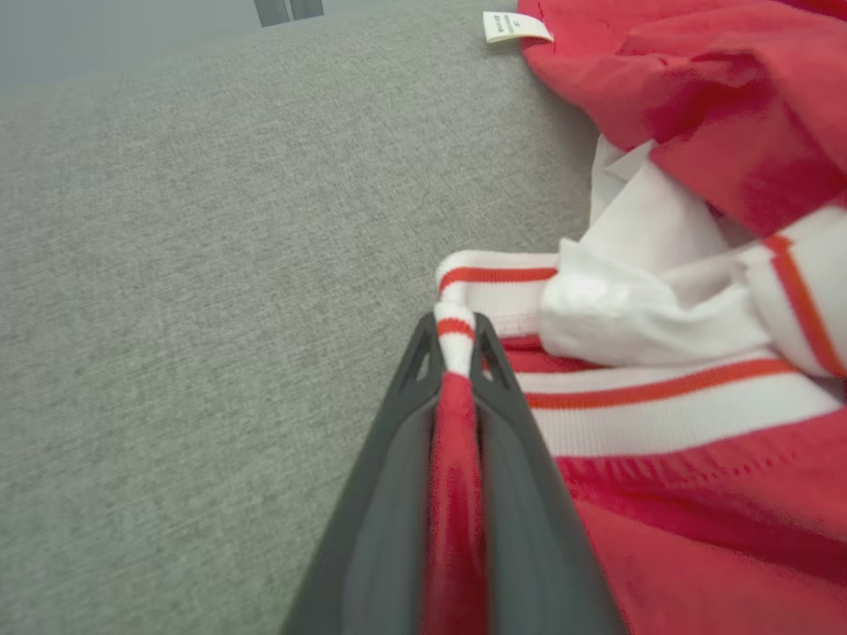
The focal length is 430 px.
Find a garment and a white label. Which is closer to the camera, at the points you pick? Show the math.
Garment: at (765, 393), depth ≈ 8.9 cm
White label: at (506, 25), depth ≈ 20.1 cm
Depths: 8.9 < 20.1
Closer: garment
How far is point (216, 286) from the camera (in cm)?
12.3
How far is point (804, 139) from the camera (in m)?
0.098
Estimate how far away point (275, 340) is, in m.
0.113
